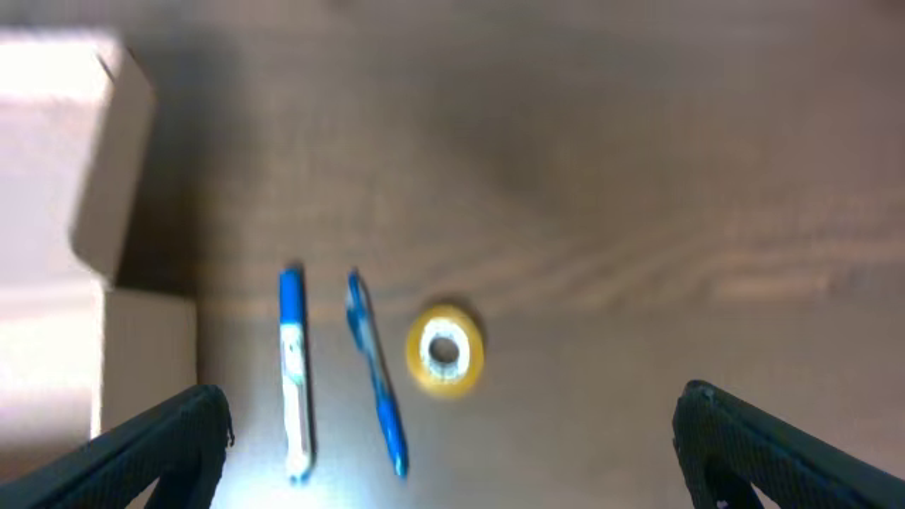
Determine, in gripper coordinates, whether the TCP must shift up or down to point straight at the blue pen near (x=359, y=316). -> In the end effector's frame, pointing straight at the blue pen near (x=359, y=316) requires the gripper to move down.
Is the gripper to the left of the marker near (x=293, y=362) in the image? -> no
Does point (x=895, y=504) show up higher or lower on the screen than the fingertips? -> Point (x=895, y=504) is lower in the image.
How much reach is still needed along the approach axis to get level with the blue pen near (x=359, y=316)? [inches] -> 8.0 inches from the fingertips.
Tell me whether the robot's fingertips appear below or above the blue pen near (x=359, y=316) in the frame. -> In the frame, the robot's fingertips are below the blue pen near (x=359, y=316).
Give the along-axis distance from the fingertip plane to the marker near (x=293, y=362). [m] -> 0.176 meters.
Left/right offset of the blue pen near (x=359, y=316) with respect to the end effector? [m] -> Roughly 0.064 meters to the left.
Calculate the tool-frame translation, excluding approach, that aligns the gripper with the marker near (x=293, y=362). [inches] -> To line the gripper up with the marker near (x=293, y=362) in its own frame, it should move 4.1 inches to the left and 4.9 inches down.
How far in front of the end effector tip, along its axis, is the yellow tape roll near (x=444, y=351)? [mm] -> About 193 millimeters along the axis.
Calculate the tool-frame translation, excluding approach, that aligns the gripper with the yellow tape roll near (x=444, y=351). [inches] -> The gripper should go 0.2 inches to the left and 5.0 inches down.
